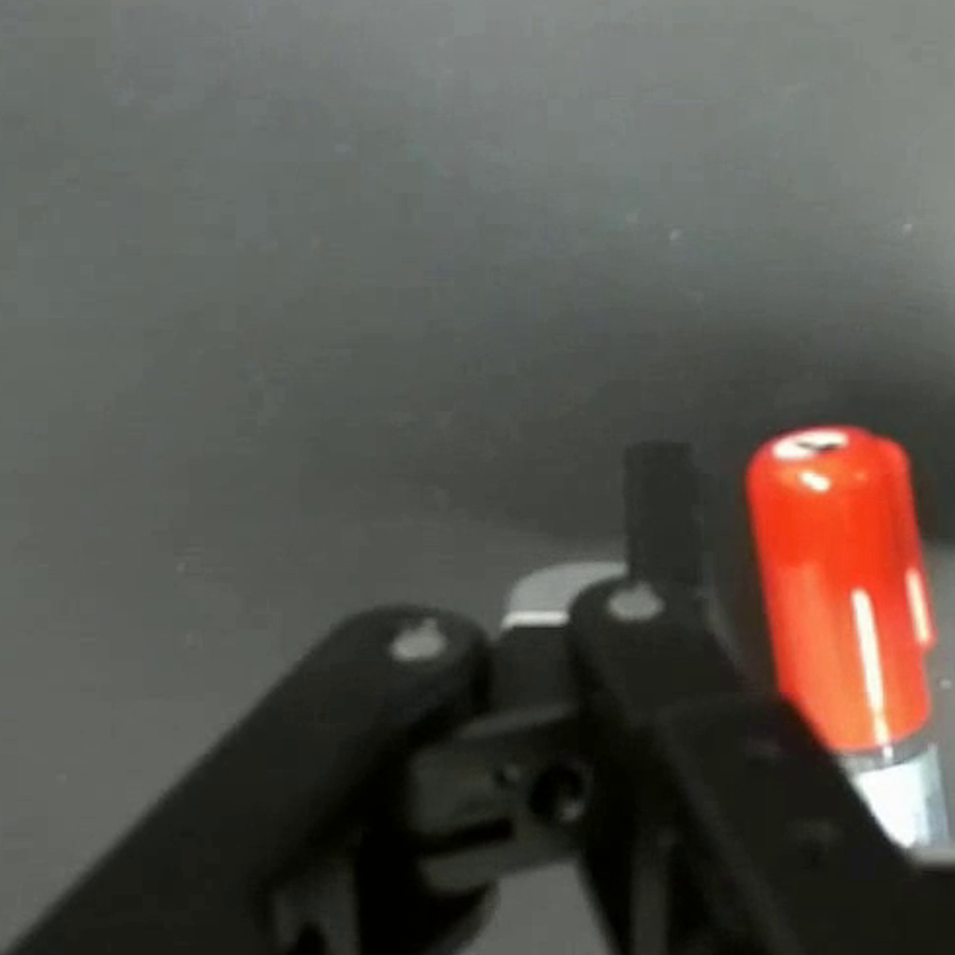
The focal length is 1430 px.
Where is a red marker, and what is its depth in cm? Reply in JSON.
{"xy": [831, 478], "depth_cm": 16.6}
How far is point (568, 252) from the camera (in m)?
0.17
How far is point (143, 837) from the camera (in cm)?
9.5
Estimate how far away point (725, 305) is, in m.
0.17
